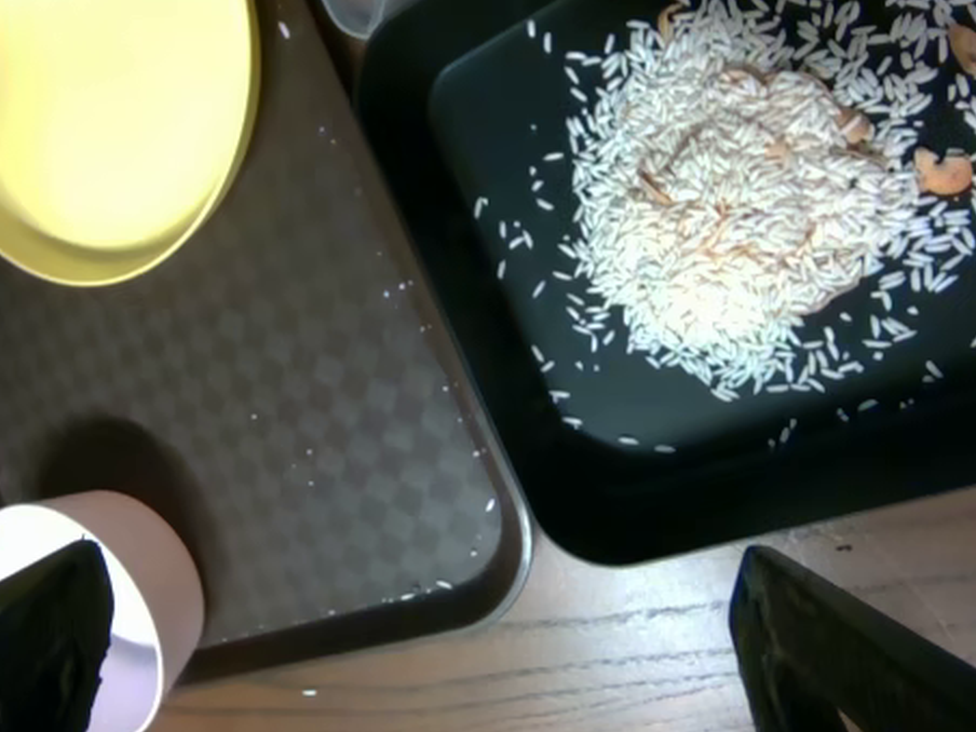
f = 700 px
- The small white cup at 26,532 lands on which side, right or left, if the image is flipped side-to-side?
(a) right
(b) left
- a
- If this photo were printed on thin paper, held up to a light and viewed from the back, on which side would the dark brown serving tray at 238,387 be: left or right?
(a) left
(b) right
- b
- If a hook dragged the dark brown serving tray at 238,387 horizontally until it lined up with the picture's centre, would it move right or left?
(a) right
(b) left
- a
